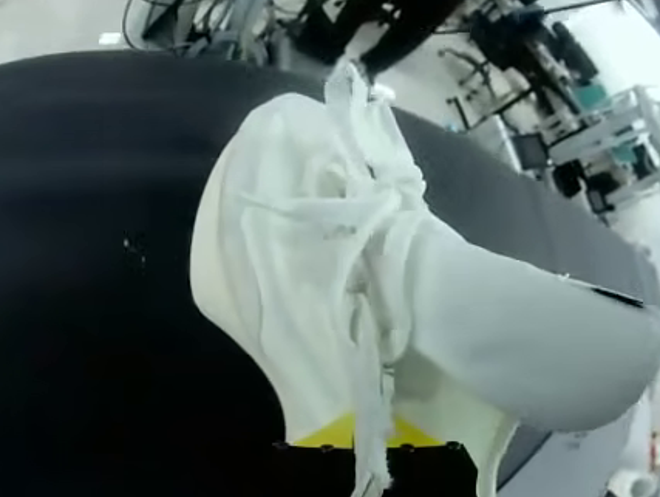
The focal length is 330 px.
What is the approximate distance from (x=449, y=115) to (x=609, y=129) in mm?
1103

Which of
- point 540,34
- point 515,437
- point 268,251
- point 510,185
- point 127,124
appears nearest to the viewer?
point 268,251

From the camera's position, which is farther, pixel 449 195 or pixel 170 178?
pixel 449 195

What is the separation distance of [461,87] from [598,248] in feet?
7.605

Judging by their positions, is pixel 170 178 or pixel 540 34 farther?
pixel 540 34

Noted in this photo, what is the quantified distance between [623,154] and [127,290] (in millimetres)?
3988

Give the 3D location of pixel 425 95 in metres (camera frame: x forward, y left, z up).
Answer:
(1.994, -0.615, 1.065)

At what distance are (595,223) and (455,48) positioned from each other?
2.952 metres

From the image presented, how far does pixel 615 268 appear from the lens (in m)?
0.694

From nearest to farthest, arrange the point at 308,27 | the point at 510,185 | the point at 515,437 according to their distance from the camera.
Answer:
the point at 515,437, the point at 510,185, the point at 308,27

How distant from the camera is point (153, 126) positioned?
187mm

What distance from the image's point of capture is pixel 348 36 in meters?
1.320

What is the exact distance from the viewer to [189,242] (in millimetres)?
173

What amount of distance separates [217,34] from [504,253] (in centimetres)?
98.0

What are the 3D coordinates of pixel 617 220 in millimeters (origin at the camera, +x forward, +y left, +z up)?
(2831, -3447, 479)

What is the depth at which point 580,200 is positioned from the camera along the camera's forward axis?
2.390 m

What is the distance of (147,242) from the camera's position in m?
0.161

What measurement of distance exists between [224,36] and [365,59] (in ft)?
3.075

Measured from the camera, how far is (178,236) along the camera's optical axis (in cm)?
17.1

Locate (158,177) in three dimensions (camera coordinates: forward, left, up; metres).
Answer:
(0.177, 0.105, 0.045)

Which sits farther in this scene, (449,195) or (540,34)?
(540,34)

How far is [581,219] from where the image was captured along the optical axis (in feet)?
1.955

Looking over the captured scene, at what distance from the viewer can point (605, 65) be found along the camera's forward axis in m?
2.707
